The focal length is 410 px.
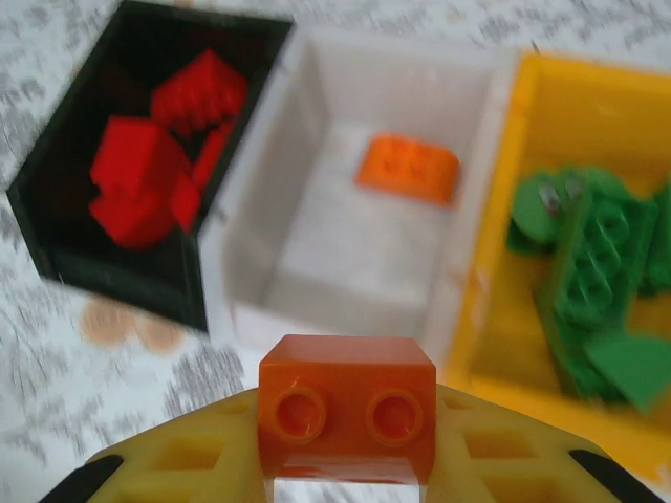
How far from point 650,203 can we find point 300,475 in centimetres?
20.0

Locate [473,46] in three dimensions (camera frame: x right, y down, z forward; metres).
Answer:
(0.069, -0.105, 0.208)

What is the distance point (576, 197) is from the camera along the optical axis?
0.206 m

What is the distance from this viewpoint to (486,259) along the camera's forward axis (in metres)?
0.171

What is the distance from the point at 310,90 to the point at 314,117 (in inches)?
0.77

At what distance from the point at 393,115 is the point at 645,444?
21.7cm

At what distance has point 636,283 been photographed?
0.613 ft

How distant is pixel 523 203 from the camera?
0.221 metres

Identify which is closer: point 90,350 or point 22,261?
point 90,350

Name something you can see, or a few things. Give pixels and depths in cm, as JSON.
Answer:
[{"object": "small orange lego", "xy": [346, 406], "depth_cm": 7.0}, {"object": "yellow bin", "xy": [546, 116], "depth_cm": 22.1}, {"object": "black bin", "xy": [64, 210], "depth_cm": 24.4}, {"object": "white bin", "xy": [315, 253], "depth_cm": 26.4}]

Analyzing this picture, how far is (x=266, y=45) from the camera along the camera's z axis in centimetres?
24.1

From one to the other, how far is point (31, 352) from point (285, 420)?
0.281 metres

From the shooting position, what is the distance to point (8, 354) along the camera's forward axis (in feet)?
0.894

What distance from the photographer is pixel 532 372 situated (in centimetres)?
22.3

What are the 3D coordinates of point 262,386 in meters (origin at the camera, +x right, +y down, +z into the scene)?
(-0.013, 0.024, 0.072)

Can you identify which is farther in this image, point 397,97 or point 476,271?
point 397,97

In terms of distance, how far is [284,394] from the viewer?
0.230 feet

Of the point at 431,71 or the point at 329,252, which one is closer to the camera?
the point at 431,71
